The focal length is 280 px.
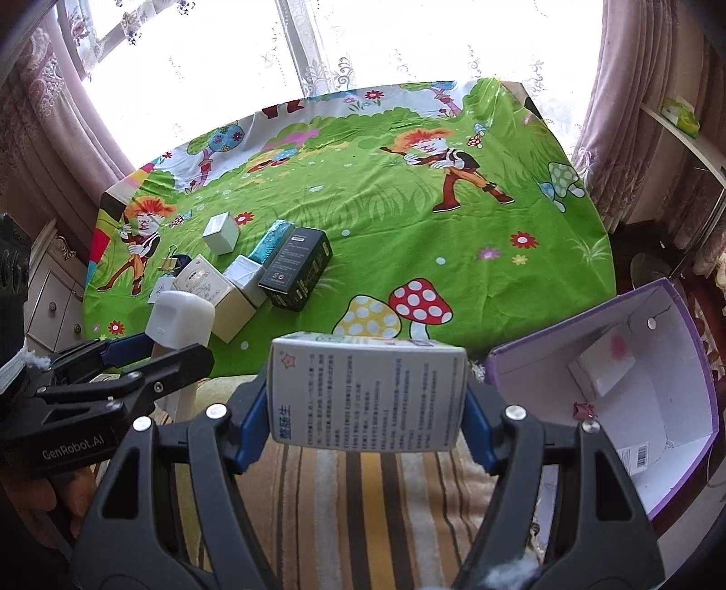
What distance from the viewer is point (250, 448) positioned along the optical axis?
68 millimetres

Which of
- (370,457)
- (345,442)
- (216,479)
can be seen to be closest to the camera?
(216,479)

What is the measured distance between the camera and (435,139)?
457 millimetres

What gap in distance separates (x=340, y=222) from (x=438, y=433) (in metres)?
0.304

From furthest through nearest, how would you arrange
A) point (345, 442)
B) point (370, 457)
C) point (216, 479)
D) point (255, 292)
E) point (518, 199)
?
point (518, 199)
point (255, 292)
point (370, 457)
point (345, 442)
point (216, 479)

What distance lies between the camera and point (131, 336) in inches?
5.32

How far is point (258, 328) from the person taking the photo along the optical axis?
281 millimetres

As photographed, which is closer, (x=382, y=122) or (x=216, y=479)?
(x=216, y=479)

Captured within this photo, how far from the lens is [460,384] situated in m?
0.087

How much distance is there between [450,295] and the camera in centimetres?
26.5

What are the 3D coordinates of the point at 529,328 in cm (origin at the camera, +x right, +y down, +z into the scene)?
(15.3, 4.4, 22.9)

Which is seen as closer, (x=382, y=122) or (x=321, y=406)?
(x=321, y=406)

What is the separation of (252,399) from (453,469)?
0.355 feet

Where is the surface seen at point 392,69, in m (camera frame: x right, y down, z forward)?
(0.063, -0.542, 0.560)

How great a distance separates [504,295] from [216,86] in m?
0.829

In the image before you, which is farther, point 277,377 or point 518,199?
point 518,199

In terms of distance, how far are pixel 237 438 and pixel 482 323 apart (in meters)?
0.227

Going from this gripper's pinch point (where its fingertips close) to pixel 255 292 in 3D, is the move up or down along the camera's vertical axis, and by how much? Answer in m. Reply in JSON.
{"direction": "up", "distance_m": 0.025}

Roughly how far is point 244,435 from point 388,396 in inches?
1.86

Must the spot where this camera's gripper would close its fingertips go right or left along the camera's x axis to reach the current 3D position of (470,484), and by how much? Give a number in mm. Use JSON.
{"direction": "right", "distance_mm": 52}

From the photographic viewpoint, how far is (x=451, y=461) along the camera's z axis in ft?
0.398

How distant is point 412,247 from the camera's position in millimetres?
305

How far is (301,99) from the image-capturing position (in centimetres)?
57.3

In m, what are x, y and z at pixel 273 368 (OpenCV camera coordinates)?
(-0.032, 0.029, 0.088)

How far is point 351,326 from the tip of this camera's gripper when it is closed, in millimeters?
136

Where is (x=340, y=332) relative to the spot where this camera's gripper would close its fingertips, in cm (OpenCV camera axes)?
(-2.6, 1.1, 13.4)

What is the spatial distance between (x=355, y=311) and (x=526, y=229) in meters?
0.224
